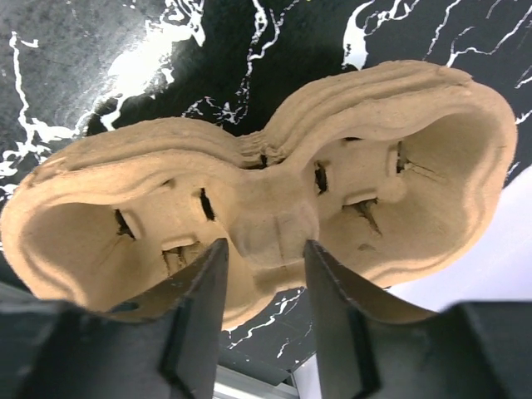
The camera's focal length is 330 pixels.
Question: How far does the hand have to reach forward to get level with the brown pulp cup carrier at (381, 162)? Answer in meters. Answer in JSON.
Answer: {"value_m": 0.048}

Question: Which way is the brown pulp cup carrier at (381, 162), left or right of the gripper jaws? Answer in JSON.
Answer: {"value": "right"}

